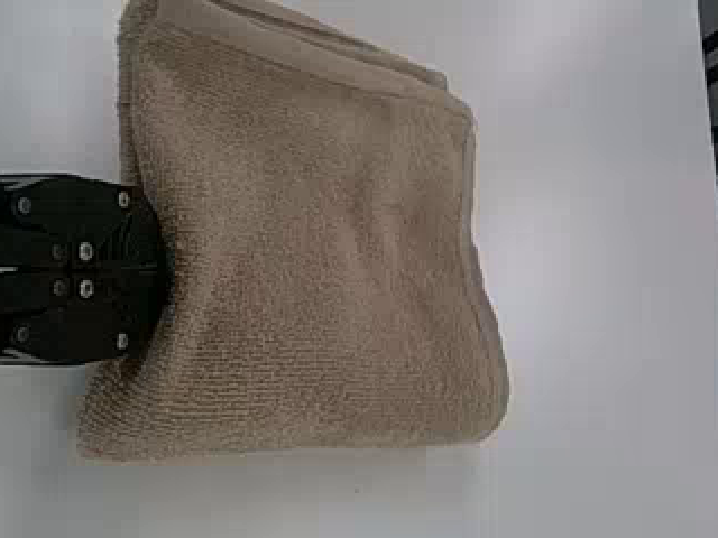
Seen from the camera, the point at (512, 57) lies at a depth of 39 centimeters.
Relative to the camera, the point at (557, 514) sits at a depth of 26 centimeters.
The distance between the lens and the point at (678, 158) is 45 centimeters.
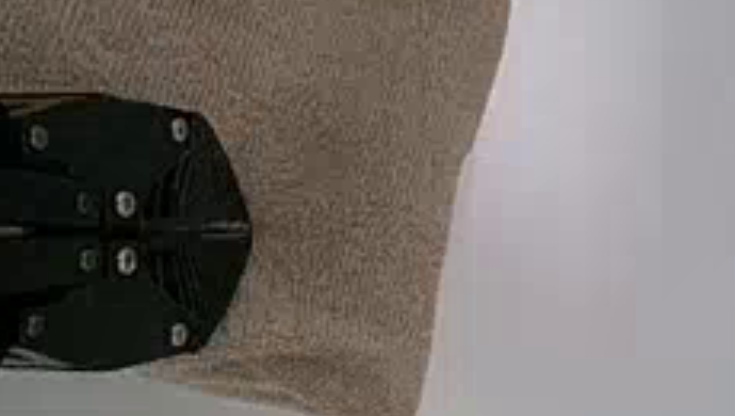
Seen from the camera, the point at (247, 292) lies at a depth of 20 centimeters.
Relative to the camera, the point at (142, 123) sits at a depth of 17 centimeters.
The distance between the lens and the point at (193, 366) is 20 centimeters.
